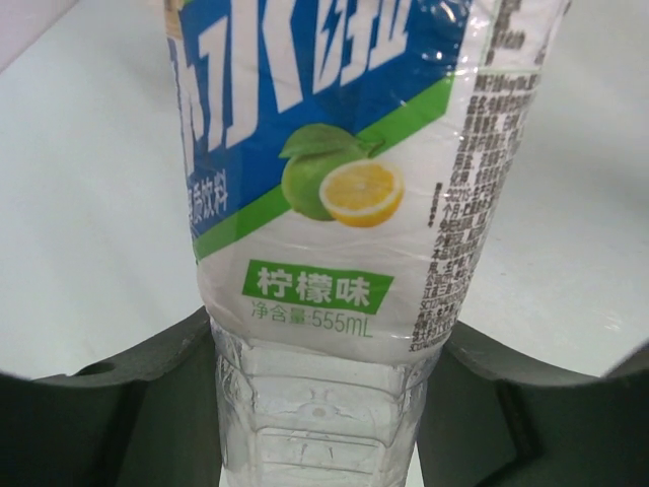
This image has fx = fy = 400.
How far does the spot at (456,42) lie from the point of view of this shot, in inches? Approximately 2.2 inches.
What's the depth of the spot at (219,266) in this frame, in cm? Approximately 7.8 centimeters.
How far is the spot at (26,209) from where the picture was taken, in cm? Looks like 47.0 centimeters.
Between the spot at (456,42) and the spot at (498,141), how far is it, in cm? 1.8 centimeters
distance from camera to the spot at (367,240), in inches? 2.8 inches.
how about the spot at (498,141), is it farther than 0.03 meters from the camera Yes
